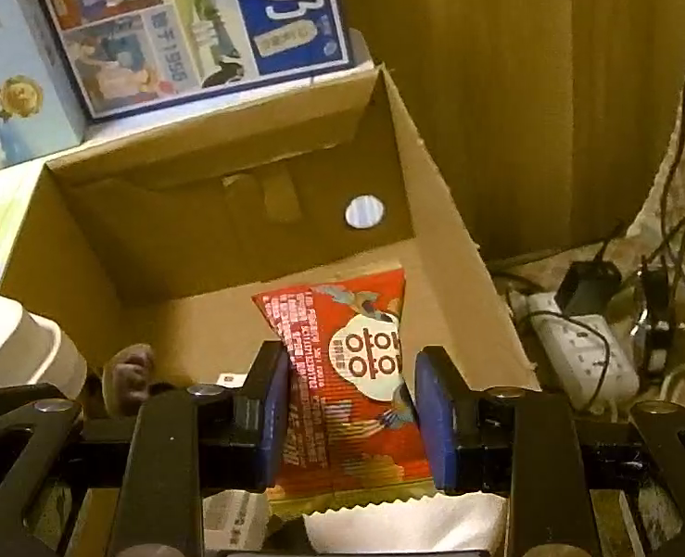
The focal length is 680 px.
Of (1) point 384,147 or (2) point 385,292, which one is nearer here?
(2) point 385,292

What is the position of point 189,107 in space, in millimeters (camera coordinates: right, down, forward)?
(-152, -166, 663)

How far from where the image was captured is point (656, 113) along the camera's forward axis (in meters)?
0.877

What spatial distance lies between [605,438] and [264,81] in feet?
2.027

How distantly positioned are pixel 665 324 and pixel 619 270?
0.154 metres

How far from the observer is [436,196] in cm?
31.6

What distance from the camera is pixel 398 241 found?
1.519 ft

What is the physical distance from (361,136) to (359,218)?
63mm

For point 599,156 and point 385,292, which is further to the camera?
point 599,156

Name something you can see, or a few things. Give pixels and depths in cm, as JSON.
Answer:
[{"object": "crinkly red snack packet", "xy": [346, 371], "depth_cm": 14.3}]

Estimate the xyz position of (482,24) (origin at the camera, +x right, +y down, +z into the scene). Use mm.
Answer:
(162, -289, 751)

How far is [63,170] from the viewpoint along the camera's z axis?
385mm

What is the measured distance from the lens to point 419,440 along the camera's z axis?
13.7 centimetres

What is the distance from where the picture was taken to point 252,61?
642 mm

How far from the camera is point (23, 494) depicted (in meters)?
0.068

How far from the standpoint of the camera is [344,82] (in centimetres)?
37.9

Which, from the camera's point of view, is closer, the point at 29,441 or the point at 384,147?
the point at 29,441

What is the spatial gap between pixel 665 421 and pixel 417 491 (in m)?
0.060
